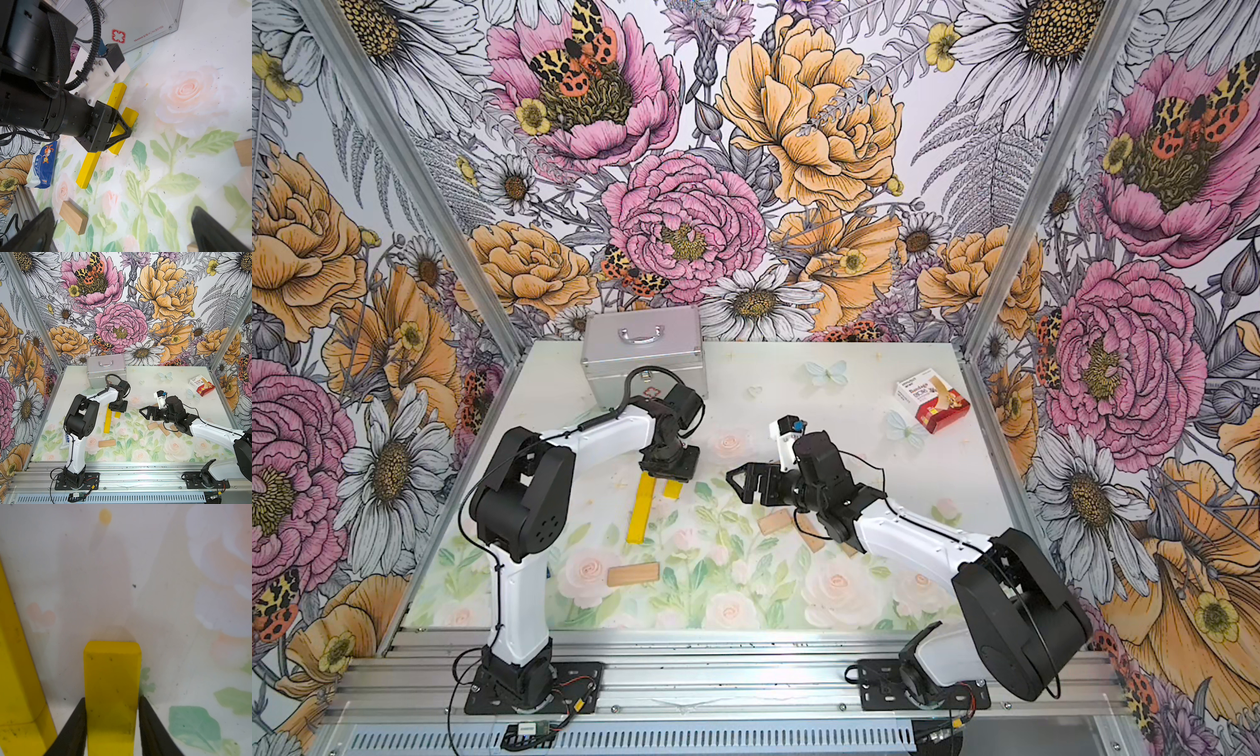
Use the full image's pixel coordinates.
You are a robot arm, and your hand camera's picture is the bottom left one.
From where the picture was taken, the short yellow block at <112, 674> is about 75 mm away.
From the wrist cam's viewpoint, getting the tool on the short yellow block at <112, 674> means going up.
